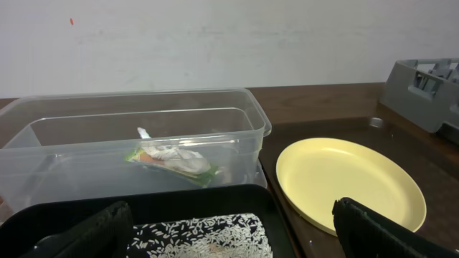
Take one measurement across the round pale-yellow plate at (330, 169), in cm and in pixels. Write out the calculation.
Actual size: about 17.5 cm
Edges: (283, 189), (415, 182)
Apparent size = sqrt((415 - 283)^2 + (189 - 182)^2) = 132 px
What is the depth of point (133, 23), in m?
0.498
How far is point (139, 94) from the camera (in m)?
0.337
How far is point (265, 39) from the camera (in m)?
0.568
